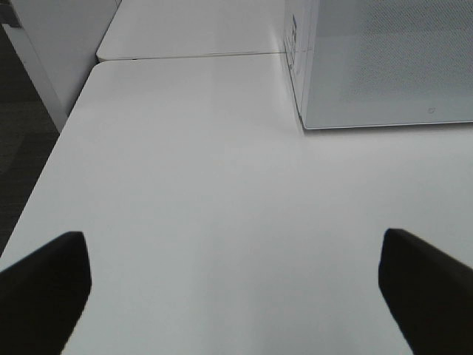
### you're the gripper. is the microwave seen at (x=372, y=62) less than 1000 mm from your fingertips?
Yes

